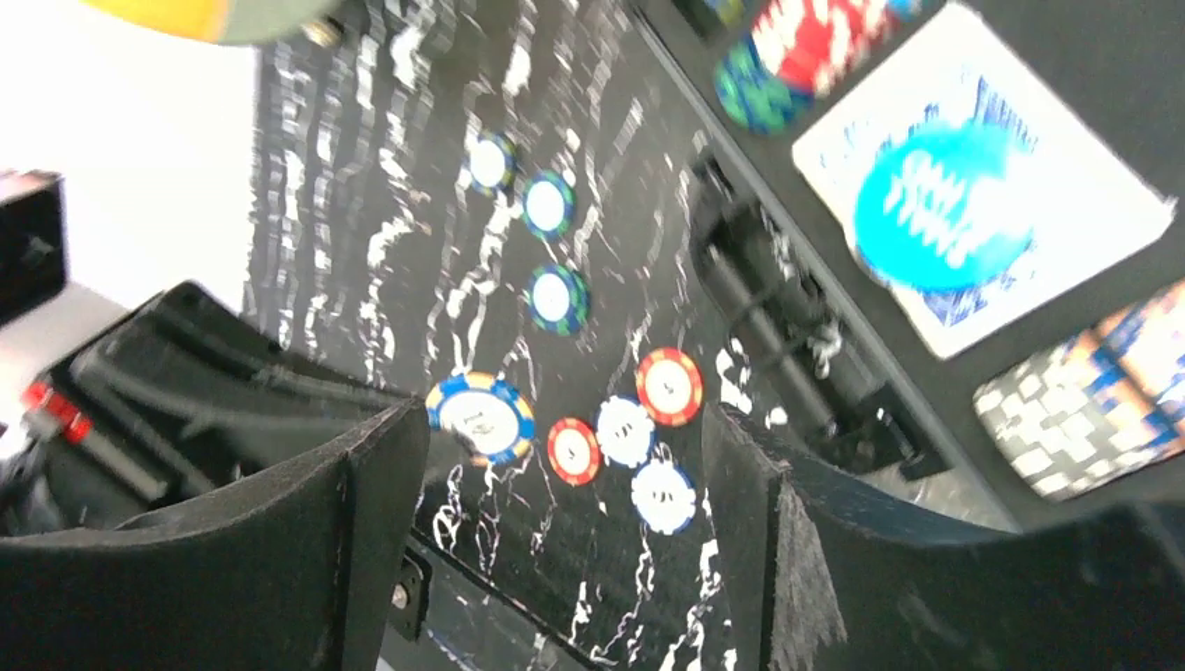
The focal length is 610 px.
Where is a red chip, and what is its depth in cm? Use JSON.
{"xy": [668, 385], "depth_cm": 32.5}
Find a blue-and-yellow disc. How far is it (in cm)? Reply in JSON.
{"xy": [482, 415], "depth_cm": 21.7}
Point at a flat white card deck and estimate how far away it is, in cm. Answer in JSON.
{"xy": [978, 211], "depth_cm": 17.3}
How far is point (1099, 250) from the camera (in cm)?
16.9
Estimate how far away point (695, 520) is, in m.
0.321
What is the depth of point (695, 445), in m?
0.319
